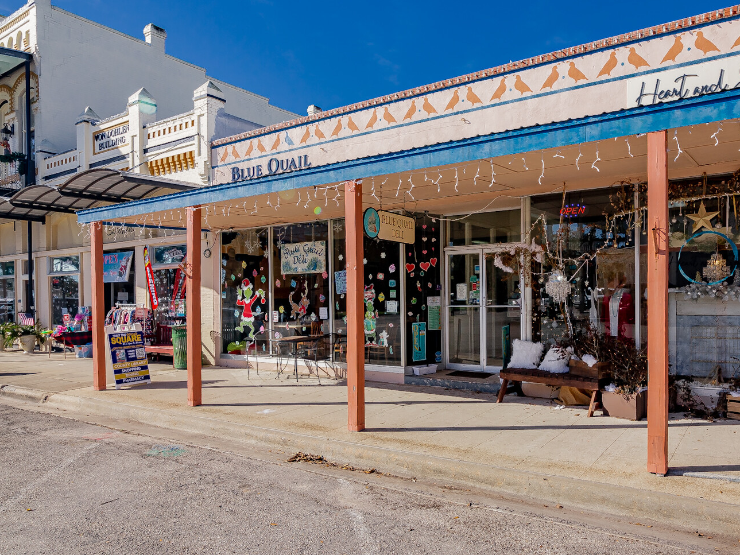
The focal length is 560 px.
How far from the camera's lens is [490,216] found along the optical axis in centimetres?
976

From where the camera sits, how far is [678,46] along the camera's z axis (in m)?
6.67

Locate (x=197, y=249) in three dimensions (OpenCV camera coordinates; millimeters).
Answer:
(-2684, -455, 9355)

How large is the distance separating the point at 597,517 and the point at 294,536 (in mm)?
2463

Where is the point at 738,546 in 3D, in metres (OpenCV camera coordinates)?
(2.71, 1.98, 3.79)

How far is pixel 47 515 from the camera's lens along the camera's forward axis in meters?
5.14

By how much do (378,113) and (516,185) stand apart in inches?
127

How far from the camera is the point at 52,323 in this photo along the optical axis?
19.0 m

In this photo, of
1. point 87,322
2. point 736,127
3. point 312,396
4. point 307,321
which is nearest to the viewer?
point 736,127

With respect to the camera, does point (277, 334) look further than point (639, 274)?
Yes

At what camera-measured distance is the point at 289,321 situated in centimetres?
1216

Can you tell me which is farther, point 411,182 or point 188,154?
point 188,154

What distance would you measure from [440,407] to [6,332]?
51.9 feet

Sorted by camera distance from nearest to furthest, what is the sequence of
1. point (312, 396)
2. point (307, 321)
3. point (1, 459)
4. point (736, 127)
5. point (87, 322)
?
point (736, 127)
point (1, 459)
point (312, 396)
point (307, 321)
point (87, 322)

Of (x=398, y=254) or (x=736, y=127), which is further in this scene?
(x=398, y=254)

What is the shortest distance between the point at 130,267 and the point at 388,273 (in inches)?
321

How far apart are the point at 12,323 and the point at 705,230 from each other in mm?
19600

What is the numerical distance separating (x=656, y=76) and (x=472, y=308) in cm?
490

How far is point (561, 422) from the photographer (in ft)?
22.3

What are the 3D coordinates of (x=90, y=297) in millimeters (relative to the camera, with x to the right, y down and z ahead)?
(-8098, 582, 17721)

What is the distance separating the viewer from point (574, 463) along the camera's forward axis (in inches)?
206

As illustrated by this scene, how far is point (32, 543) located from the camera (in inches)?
180

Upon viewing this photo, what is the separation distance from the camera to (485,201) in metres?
9.42
